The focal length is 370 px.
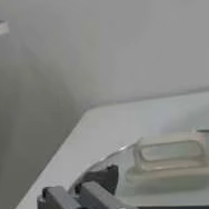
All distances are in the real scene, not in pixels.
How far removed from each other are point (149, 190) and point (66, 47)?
415 millimetres

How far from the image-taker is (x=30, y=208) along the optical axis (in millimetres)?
490

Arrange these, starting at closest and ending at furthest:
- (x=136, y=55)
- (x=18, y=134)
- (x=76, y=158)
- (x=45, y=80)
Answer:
(x=76, y=158) → (x=136, y=55) → (x=45, y=80) → (x=18, y=134)

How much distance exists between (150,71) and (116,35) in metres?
0.10

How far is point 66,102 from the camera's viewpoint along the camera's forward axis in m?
0.82

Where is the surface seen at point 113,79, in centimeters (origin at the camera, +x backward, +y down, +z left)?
(-77.2, -5.3, -2.2)

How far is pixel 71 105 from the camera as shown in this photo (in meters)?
0.82

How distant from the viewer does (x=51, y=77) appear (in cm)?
80.4

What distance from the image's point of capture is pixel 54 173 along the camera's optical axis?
22.12 inches

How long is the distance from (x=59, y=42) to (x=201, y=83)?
30.3 centimetres

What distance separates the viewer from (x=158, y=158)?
1.467 feet

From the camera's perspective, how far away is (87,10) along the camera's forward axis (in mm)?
733

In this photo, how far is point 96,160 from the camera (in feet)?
1.86

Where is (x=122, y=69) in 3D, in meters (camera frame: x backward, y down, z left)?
(-0.759, -0.073, -0.040)

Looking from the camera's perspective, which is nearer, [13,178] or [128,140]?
[128,140]

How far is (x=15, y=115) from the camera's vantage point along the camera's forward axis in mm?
857

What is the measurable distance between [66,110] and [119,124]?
183 millimetres

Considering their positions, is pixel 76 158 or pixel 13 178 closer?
pixel 76 158

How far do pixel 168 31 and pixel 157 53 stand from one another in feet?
0.17

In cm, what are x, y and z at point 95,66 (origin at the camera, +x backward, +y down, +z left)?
(-77.1, -8.0, 1.7)

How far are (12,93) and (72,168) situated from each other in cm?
33.3

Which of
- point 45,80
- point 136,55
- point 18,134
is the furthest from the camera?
point 18,134
